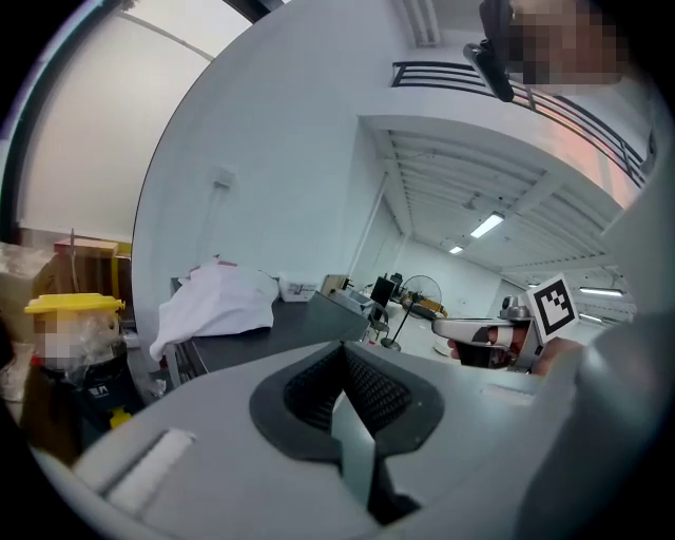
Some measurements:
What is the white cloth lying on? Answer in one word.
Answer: Table
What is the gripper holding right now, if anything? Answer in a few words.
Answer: Nothing that can be seen.
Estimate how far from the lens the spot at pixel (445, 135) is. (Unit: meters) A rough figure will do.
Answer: around 1.0 m
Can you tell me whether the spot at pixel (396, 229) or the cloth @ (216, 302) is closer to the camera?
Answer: the cloth @ (216, 302)
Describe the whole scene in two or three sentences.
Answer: A wide fisheye view looks past a grey gripper into a white-walled room with a dark table, a white cloth and a standing fan further back. On the left are a yellow-topped container and some boxes, and on the right a hand is near a device with a black-and-white square marker. Above, there is a dark railing and a ceiling with lit lamps.
